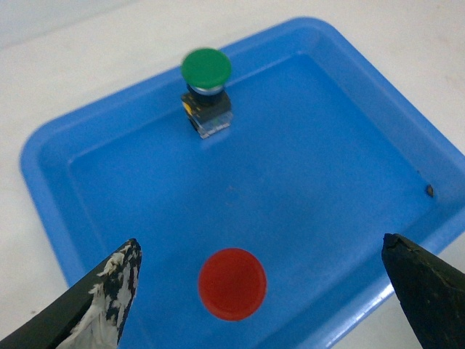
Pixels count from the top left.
The estimated depth of the shallow blue tray at 51,219 from the camera is 8.3 in.
For the fingers to line up with the red button at 232,284, the hand should shift 0.5 in left.
Only counting the approach direction, the red button at 232,284 is forward of the fingertip plane by 1.4 in.
To line the gripper up with the green button at 207,70, it should move 1.2 in left and 1.3 in up.
The shallow blue tray at 51,219 lies to the gripper's left.
